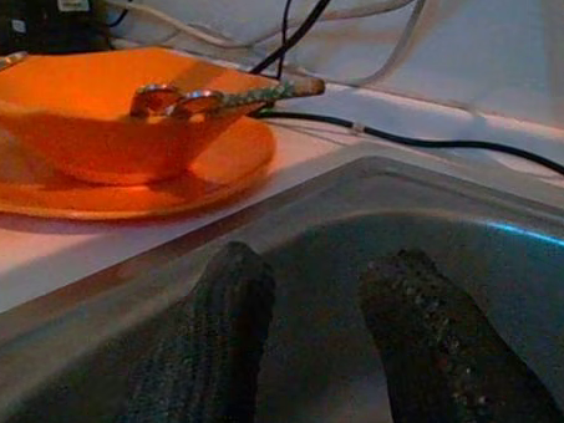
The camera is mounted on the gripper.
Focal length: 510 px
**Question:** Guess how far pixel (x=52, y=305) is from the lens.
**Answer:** Around 203 mm.

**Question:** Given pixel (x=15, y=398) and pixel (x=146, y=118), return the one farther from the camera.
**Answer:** Pixel (x=146, y=118).

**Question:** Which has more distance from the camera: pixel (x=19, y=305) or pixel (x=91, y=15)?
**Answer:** Pixel (x=91, y=15).

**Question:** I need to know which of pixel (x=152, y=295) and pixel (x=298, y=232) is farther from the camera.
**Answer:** Pixel (x=298, y=232).

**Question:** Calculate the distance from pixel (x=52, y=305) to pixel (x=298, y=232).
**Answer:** Around 135 mm.

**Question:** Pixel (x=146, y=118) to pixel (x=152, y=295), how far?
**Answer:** Around 89 mm.

